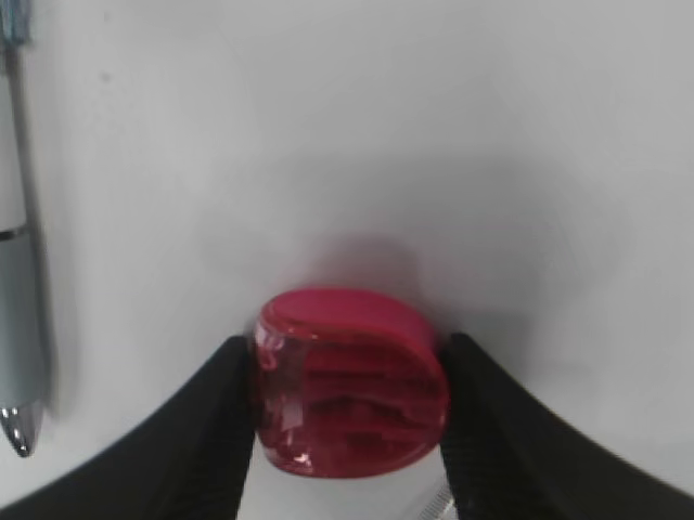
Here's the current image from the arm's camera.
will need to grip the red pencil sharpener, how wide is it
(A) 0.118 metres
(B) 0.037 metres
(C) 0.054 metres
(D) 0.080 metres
B
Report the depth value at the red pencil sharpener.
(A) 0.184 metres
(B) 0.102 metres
B
